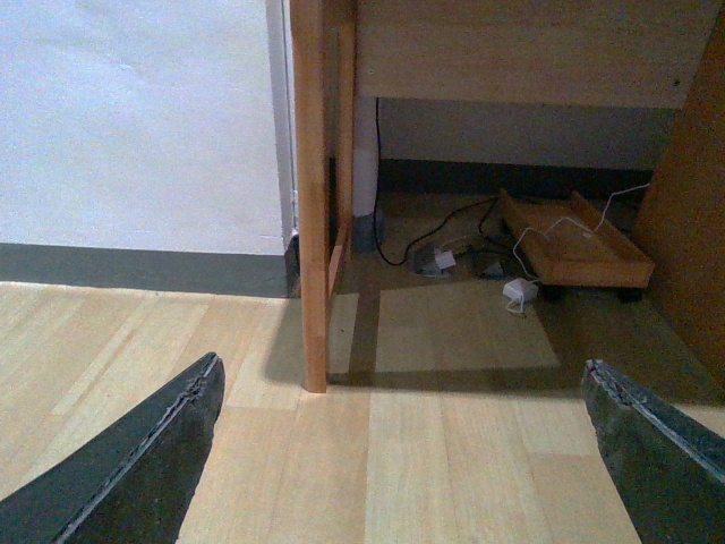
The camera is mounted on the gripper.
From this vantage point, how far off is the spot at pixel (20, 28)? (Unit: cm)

84.2

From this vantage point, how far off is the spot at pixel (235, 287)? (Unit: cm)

106.6

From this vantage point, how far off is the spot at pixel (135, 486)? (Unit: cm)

6.9

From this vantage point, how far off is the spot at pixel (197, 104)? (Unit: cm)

92.6

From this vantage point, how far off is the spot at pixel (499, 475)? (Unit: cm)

64.1

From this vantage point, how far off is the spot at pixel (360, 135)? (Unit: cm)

105.4

